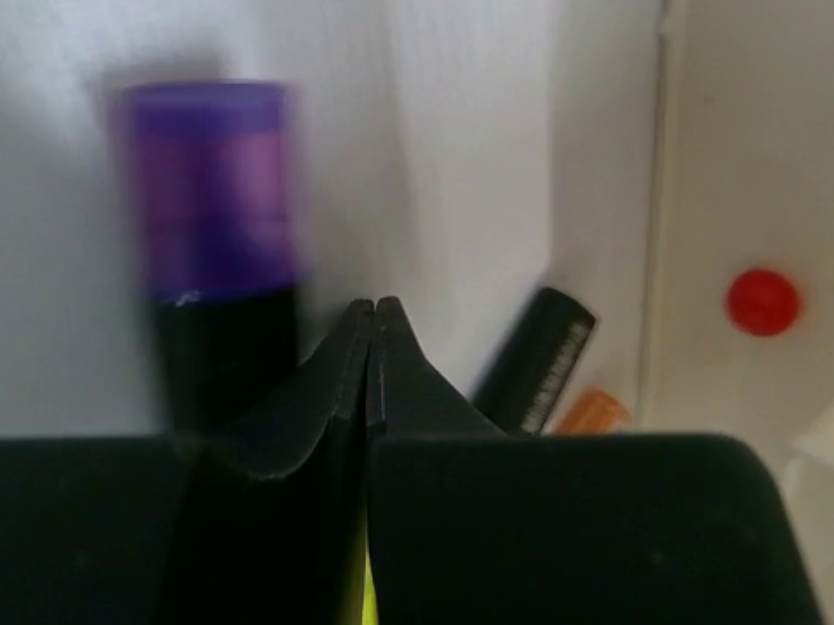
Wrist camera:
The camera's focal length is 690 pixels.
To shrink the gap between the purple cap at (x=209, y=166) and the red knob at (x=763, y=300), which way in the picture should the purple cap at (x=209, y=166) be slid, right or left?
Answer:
Right.
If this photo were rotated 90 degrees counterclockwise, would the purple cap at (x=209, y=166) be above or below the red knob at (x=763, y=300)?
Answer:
Below.
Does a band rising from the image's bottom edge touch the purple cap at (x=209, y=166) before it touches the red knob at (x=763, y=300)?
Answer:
No.
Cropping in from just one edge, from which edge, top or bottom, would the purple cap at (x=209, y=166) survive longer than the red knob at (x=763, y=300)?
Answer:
Bottom.
